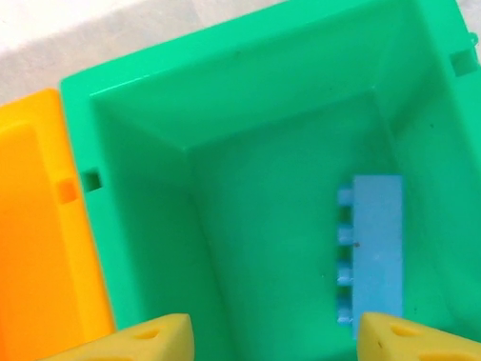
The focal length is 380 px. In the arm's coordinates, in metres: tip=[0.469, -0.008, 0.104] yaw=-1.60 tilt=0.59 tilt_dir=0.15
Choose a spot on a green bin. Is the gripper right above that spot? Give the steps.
Green bin: at (253, 48)
Going straight down, the gripper lands at: (294, 287)
Gap right in the image: about -0.005 m
Gap up in the image: about 0.080 m
Image right, in the arm's axes = (cos(yaw), sin(yaw)) = (cos(-1.60), sin(-1.60)) = (-0.029, -1.000)
Image up, in the arm's axes = (-sin(yaw), cos(yaw)) = (1.000, -0.029)
Move = gap right * image right + gap up * image up = -0.005 * (-0.029, -1.000) + 0.080 * (1.000, -0.029) = (0.080, 0.003) m
Target = tip + move = (0.469, -0.008) + (0.080, 0.003) = (0.549, -0.005) m
Length of the move = sqrt(0.080^2 + 0.003^2) = 0.080 m
Lined up (within 0.02 m)? 0.080 >= 0.02, so no
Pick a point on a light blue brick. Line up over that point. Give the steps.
Light blue brick: at (377, 248)
Going straight down, the gripper lands at: (294, 287)
Gap right in the image: about 0.034 m
Gap up in the image: about 0.019 m
Image right, in the arm's axes = (cos(yaw), sin(yaw)) = (cos(-1.60), sin(-1.60)) = (-0.029, -1.000)
Image up, in the arm's axes = (-sin(yaw), cos(yaw)) = (1.000, -0.029)
Move = gap right * image right + gap up * image up = 0.034 * (-0.029, -1.000) + 0.019 * (1.000, -0.029) = (0.018, -0.035) m
Target = tip + move = (0.469, -0.008) + (0.018, -0.035) = (0.487, -0.043) m
Length of the move = sqrt(0.018^2 + (-0.035)^2) = 0.039 m
Lined up already (within 0.02 m)? 0.039 >= 0.02, so no
